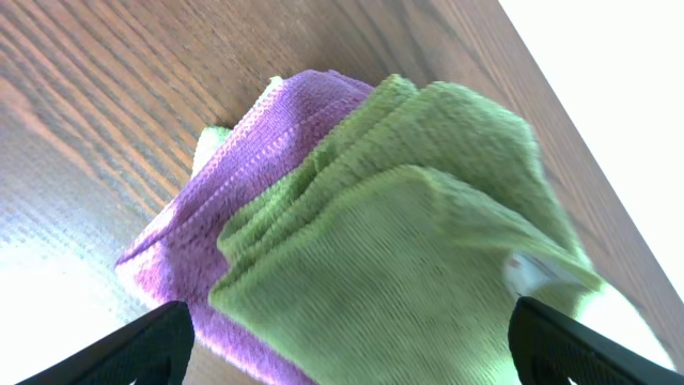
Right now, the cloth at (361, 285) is 1.2 in from the gripper tips.
